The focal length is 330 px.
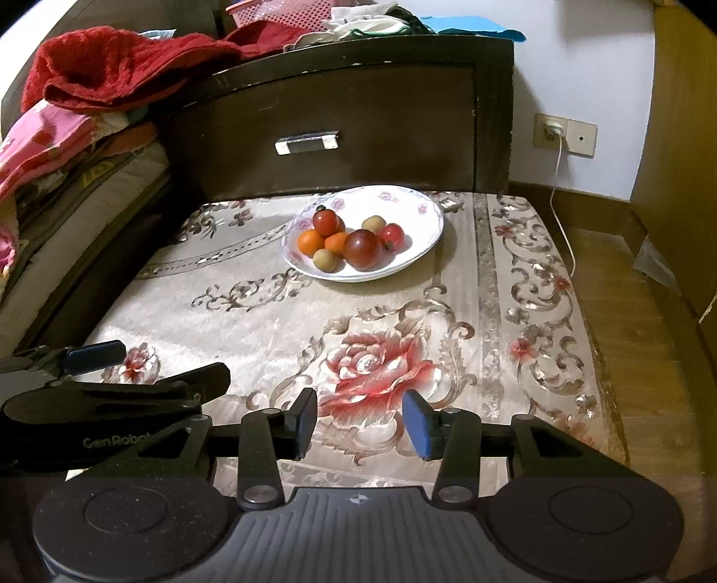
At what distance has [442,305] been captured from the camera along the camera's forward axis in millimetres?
298

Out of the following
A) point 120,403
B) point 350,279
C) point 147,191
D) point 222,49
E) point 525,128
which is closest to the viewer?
point 120,403

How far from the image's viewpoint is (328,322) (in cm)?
31.0

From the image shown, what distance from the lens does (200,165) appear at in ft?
1.544

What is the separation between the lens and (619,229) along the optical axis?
714mm

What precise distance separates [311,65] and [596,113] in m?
0.683

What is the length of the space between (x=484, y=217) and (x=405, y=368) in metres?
0.236

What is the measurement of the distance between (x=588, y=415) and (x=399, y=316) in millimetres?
185

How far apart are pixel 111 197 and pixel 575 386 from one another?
0.619m

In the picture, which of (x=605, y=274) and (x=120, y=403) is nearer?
(x=120, y=403)

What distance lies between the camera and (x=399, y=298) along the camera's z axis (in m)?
0.315

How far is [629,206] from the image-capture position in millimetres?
649

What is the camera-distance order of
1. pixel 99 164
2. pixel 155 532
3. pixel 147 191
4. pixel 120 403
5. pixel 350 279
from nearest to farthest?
1. pixel 155 532
2. pixel 120 403
3. pixel 350 279
4. pixel 99 164
5. pixel 147 191

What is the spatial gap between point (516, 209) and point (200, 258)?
17.10 inches

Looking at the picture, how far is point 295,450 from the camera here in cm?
9.3

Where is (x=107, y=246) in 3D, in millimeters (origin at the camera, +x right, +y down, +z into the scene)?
(-380, -105, 384)

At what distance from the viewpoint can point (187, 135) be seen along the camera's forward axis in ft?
1.400

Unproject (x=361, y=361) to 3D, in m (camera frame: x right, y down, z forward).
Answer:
(0.001, 0.038, 0.273)

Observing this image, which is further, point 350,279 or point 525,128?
point 525,128

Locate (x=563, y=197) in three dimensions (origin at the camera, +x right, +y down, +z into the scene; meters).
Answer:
(0.533, -0.310, 0.714)

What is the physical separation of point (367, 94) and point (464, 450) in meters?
0.411

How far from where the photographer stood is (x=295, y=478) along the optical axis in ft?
0.699

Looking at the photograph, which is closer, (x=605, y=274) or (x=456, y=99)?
(x=456, y=99)
